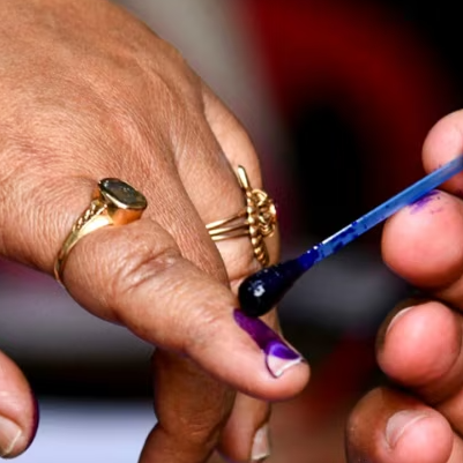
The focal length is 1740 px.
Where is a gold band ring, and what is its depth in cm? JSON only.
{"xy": [103, 215], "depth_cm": 28.9}
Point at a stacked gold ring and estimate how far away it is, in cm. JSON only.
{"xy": [248, 219], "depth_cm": 33.8}
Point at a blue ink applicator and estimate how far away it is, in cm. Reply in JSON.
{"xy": [293, 268], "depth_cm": 29.8}
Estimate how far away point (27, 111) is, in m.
0.304
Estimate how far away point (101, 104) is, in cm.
31.5
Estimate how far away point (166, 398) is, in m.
0.317
